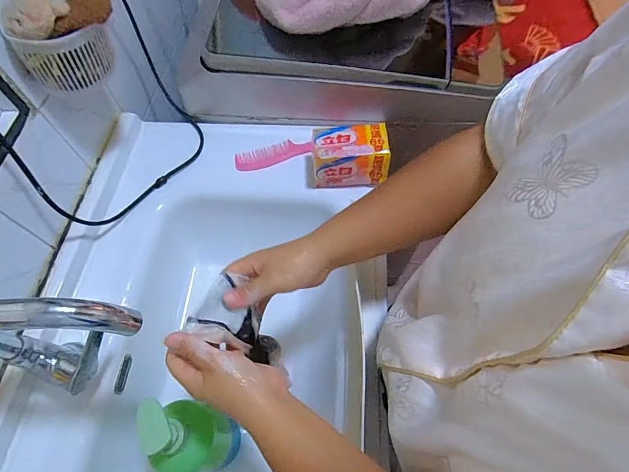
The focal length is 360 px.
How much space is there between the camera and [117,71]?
2.188ft

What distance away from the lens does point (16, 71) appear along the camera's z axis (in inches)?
16.87

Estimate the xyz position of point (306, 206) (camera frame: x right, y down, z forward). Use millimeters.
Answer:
(-15, -49, 606)

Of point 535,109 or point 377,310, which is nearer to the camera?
point 535,109

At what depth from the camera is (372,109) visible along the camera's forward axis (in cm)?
63.9

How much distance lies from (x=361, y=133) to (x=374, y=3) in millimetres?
192

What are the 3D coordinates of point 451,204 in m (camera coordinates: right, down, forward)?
(0.125, -0.029, 0.342)

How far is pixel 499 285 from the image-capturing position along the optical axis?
248 millimetres

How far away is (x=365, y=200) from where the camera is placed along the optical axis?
368 mm

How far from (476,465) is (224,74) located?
0.603 meters

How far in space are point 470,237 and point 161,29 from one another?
80.8 cm

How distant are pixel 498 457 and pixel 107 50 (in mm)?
603

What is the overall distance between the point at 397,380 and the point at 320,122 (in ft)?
1.565

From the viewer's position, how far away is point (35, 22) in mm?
385

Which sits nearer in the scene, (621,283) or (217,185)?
(621,283)

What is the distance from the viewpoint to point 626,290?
0.171 m

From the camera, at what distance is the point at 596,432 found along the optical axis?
0.549ft

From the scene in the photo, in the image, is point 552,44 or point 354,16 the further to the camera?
point 552,44

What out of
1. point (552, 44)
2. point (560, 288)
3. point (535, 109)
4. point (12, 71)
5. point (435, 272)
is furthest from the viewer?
point (552, 44)

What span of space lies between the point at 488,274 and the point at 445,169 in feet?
0.398

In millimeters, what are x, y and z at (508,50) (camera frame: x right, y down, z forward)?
(959, -926, 1875)

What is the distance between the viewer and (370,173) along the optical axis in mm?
572

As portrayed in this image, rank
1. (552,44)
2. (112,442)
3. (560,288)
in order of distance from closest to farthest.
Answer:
1. (560,288)
2. (112,442)
3. (552,44)
